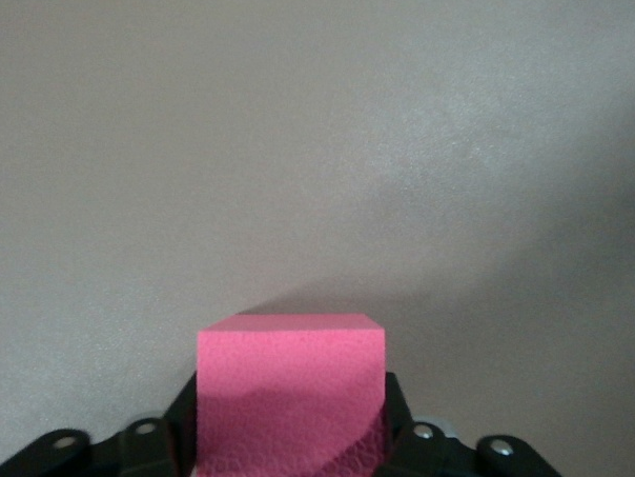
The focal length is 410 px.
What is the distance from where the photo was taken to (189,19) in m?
0.204

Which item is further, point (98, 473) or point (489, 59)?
point (489, 59)

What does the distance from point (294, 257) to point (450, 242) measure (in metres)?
0.074

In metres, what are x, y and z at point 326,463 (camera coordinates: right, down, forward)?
(0.003, 0.071, 0.127)

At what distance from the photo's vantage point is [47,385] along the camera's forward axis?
0.186 metres

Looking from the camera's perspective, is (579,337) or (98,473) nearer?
(98,473)

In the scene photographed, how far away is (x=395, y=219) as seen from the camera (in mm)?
195

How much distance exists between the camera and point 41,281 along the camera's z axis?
0.626 feet

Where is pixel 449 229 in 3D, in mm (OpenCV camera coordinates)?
(63, -4, 194)

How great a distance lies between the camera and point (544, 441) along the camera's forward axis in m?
0.184

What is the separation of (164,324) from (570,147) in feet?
0.700

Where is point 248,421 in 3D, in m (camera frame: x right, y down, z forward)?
(-0.022, 0.058, 0.128)

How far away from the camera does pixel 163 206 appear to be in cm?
19.5

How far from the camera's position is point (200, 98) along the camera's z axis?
200 millimetres

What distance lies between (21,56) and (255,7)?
4.64 inches

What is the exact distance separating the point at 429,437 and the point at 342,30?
185 mm

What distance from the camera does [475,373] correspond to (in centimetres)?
18.7

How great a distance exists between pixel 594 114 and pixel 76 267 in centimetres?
26.2

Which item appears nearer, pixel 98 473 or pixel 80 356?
pixel 98 473

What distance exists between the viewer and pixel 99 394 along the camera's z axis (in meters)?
0.186

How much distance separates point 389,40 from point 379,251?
105mm
